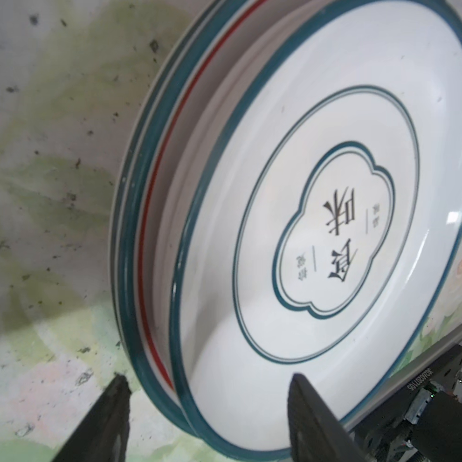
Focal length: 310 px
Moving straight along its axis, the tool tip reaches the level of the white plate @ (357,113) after 2.5 in.
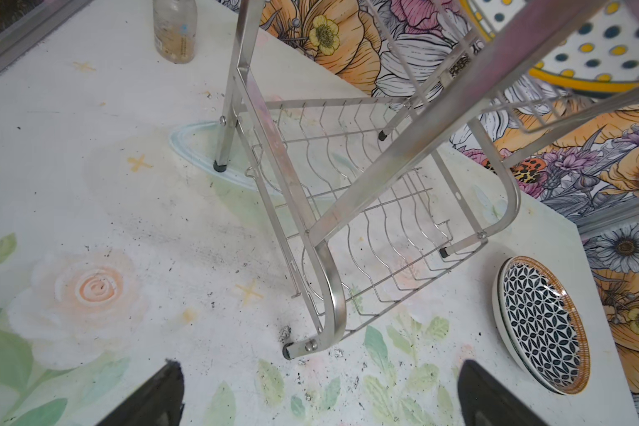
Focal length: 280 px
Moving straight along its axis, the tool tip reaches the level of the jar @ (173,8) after 13.8 in.
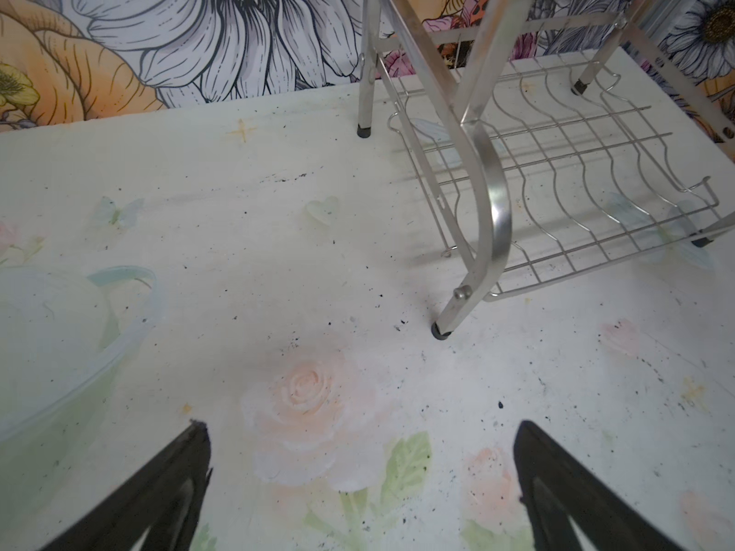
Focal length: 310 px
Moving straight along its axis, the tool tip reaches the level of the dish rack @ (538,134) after 14.0 in.
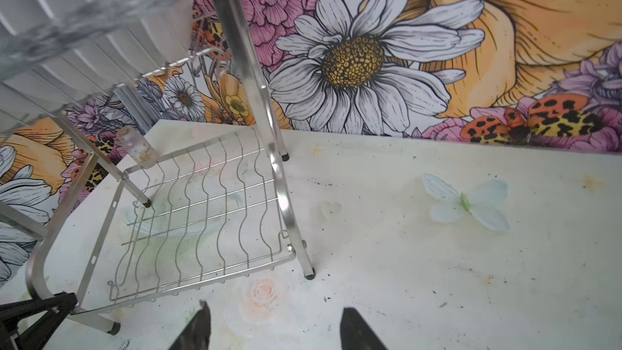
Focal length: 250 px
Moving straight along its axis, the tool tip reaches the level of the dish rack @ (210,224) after 12.0 in.
